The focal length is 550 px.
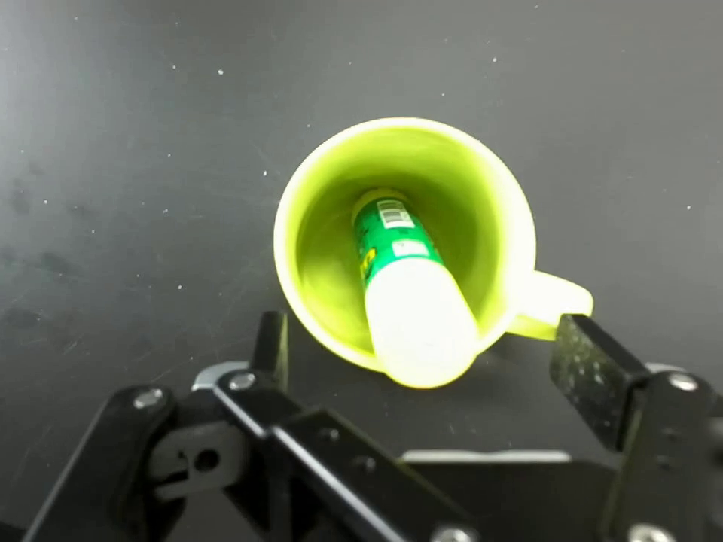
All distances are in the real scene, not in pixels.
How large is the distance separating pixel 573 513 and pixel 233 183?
0.228m

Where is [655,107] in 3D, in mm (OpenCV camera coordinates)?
(153, -86, 301)

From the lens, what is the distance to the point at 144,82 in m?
0.280

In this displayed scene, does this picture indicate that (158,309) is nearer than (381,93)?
Yes

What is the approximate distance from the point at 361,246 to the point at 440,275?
4.9 centimetres

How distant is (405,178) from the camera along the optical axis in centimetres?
23.2

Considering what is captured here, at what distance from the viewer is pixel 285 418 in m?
0.098

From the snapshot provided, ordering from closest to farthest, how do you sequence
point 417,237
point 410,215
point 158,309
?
point 417,237 < point 410,215 < point 158,309

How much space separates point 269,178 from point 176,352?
0.098 m

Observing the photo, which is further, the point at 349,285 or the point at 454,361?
the point at 349,285

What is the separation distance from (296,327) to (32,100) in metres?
0.179

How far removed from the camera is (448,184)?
217 mm

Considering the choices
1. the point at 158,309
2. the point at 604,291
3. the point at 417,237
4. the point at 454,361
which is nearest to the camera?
the point at 454,361

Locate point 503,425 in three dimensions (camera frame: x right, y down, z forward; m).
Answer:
(0.068, 0.075, 0.272)

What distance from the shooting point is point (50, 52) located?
27.8 cm

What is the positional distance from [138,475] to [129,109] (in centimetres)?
23.7

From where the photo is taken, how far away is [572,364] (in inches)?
6.15

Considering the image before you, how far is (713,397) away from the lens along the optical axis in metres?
0.121

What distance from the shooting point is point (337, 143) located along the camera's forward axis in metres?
0.183

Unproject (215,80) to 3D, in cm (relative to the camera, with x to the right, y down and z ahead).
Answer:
(-7.6, -9.9, 28.3)

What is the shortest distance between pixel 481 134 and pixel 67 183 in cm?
21.3

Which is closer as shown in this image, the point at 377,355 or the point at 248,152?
the point at 377,355

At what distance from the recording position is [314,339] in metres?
0.270
